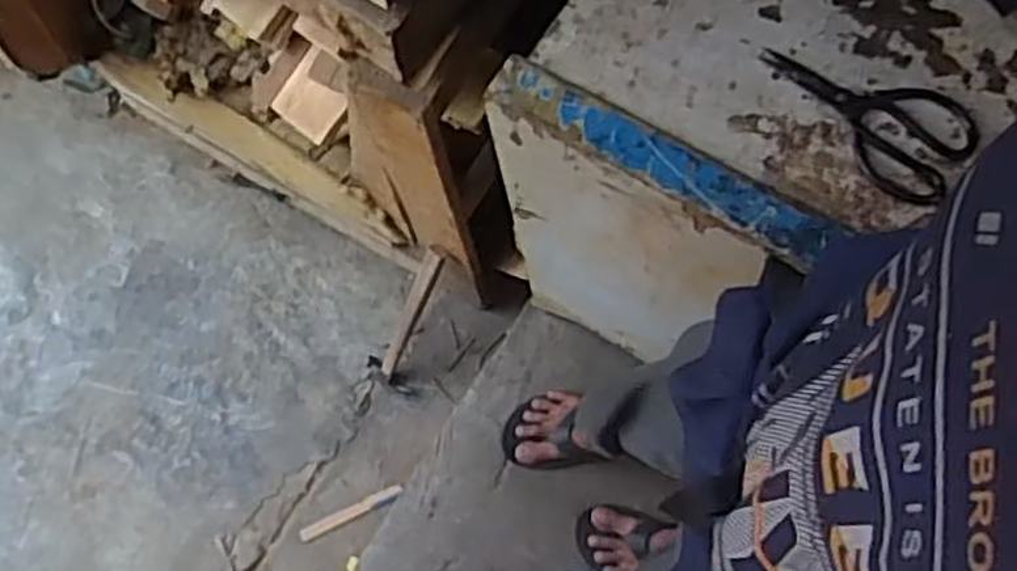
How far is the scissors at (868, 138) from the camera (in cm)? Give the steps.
Edges: (760, 57), (947, 185)
Real size parallel to the image plane ≈ 20.4 cm
Size in pixels = sqrt((947 - 760)^2 + (185 - 57)^2) = 227 px
Focal length ≈ 960 px
Distance = focal length * real size / size in pixels = 960 * 20.4 / 227 = 86.3 cm
